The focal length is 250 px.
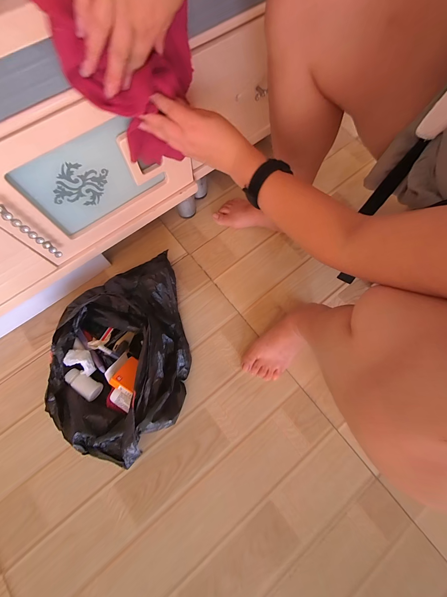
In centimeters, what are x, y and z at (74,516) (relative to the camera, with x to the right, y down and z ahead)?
(-25.6, 37.4, 42.7)

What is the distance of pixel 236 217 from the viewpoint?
0.600m

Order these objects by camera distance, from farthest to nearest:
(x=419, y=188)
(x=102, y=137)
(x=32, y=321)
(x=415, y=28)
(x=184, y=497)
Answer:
1. (x=32, y=321)
2. (x=184, y=497)
3. (x=102, y=137)
4. (x=419, y=188)
5. (x=415, y=28)

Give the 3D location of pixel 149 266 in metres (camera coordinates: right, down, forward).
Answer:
(-0.158, -0.068, 0.528)

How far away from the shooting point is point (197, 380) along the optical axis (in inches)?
20.33

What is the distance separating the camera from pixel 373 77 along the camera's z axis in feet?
0.888

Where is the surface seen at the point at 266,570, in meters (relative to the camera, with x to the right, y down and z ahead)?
(0.074, 0.460, 0.421)

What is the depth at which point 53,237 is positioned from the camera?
0.423 meters

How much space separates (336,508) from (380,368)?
452mm

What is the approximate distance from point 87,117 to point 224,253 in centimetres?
36.4

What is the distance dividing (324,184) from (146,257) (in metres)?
0.552

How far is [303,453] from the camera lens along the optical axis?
0.487 m

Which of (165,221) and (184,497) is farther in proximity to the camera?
(165,221)

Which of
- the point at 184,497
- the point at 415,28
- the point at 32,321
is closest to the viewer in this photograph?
the point at 415,28

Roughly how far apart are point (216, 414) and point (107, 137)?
0.510m

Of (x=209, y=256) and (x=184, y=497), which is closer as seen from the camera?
(x=184, y=497)

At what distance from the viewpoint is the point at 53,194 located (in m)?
0.378

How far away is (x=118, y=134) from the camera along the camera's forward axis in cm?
36.8

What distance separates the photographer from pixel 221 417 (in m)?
0.498

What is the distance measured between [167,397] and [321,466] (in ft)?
1.075

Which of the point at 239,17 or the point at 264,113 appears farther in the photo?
the point at 264,113

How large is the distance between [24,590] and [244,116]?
926mm

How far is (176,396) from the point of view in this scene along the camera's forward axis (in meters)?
0.462
